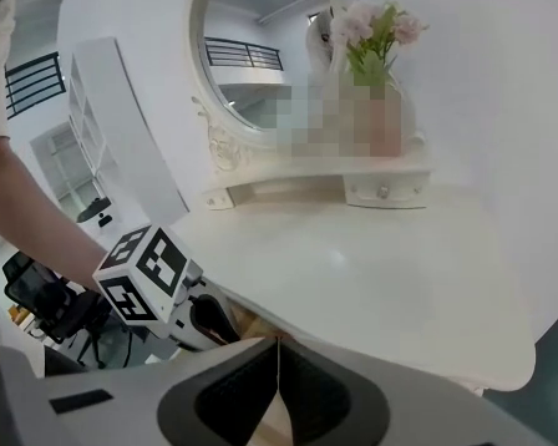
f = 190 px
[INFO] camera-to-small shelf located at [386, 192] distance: 36 centimeters
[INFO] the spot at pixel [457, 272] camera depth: 20 centimeters
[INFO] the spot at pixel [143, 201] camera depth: 99 centimeters
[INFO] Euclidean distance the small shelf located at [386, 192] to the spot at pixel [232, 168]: 57 centimeters
